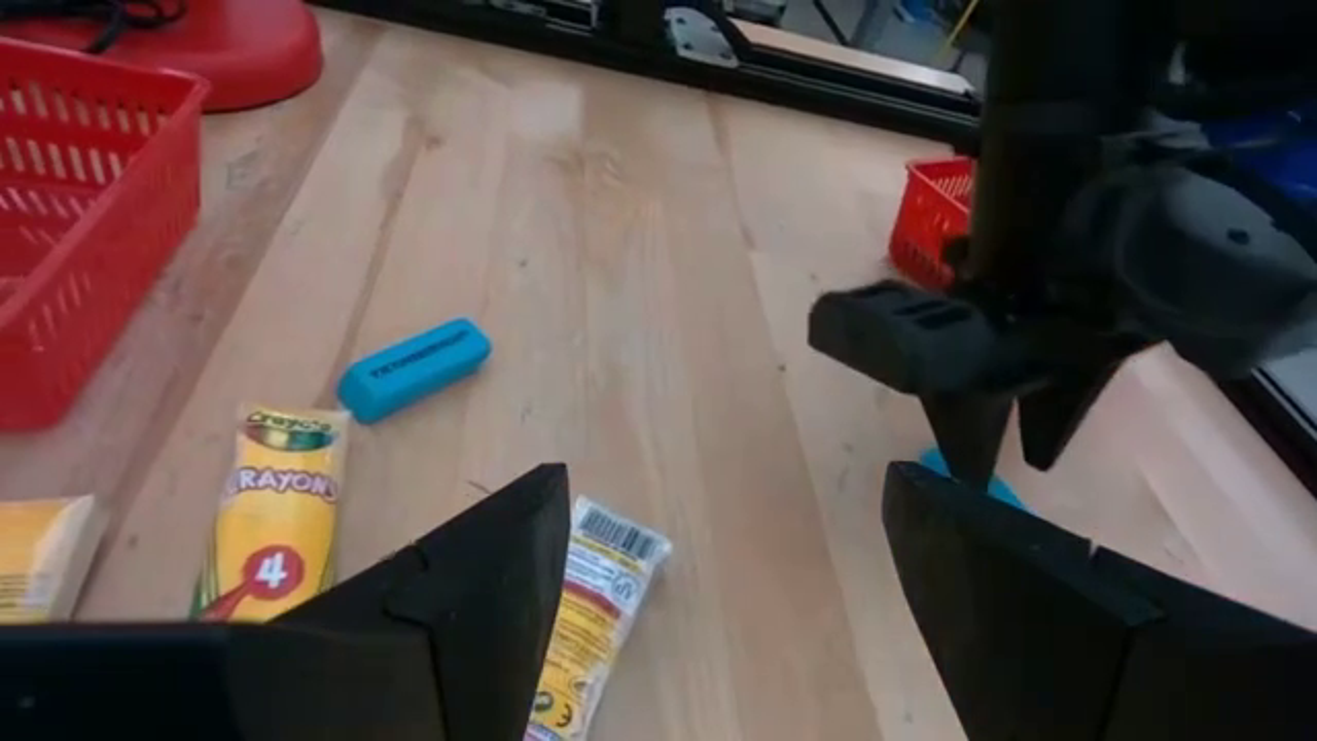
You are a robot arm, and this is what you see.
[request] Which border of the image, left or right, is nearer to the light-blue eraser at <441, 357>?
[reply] left
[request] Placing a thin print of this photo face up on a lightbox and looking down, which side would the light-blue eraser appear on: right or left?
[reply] left
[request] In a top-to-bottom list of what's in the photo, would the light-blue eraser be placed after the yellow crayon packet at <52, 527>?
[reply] no
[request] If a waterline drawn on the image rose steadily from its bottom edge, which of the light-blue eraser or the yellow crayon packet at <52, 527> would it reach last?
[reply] the light-blue eraser
